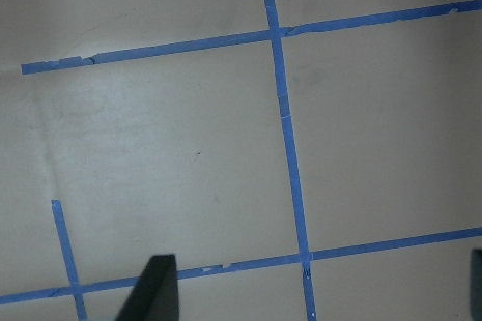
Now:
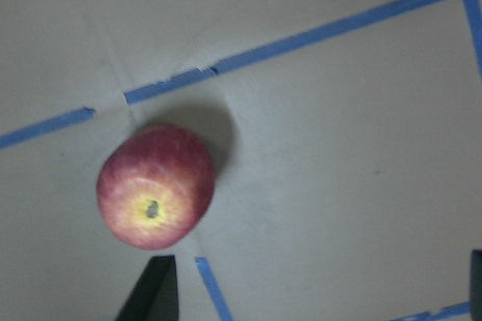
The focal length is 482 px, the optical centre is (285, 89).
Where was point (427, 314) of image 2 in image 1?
[220, 266]
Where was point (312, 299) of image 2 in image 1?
[137, 245]
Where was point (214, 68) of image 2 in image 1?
[92, 59]
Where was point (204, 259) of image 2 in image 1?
[58, 201]
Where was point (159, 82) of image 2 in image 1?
[49, 61]
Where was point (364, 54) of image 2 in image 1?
[201, 68]
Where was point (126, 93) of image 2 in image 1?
[23, 66]
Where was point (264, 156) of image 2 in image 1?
[119, 129]
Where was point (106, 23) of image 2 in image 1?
[18, 11]
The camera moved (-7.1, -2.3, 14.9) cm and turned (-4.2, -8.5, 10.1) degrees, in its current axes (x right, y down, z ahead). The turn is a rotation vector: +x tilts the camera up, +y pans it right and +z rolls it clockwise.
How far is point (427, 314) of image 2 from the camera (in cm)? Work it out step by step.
Same point in image 1: (220, 266)
Lens distortion: small
With the camera's turn undone = (220, 266) rotated by (4.2, 8.5, -10.1) degrees = (320, 228)
Shift in x = 320 - 427 = -107 px
Pixels from centre = 320 - 285 = 35 px
Depth = (focal length * move right - pixels from centre * move ahead) / shift = (482 * (-7.1) - 35 * 14.9) / (-107) = (-3422.2 - 521.5) / (-107) = -3943.7 / (-107) = 36.9 cm
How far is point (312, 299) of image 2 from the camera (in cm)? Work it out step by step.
Same point in image 1: (137, 245)
Lens distortion: small
With the camera's turn undone = (137, 245) rotated by (4.2, 8.5, -10.1) degrees = (239, 219)
Shift in y = 219 - 299 = -80 px
Pixels from centre = 219 - 89 = 130 px
Depth = (focal length * move down - pixels from centre * move ahead) / shift = (482 * (-2.3) - 130 * 14.9) / (-80) = (-1108.6 - 1937) / (-80) = -3045.6 / (-80) = 38.1 cm
